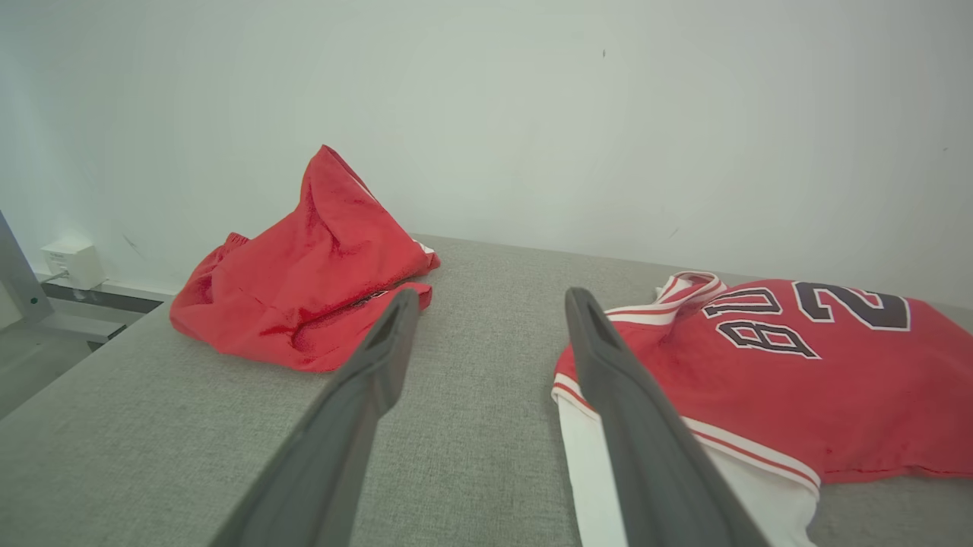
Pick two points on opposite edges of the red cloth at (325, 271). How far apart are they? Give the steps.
Physical size ≈ 17.4 cm
Edge pixels: (238, 355), (388, 213)
Size in the image = √((388 - 238)² + (355 - 213)²) = 207 px
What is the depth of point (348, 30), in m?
0.532
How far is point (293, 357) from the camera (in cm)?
24.0
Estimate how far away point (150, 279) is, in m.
0.774
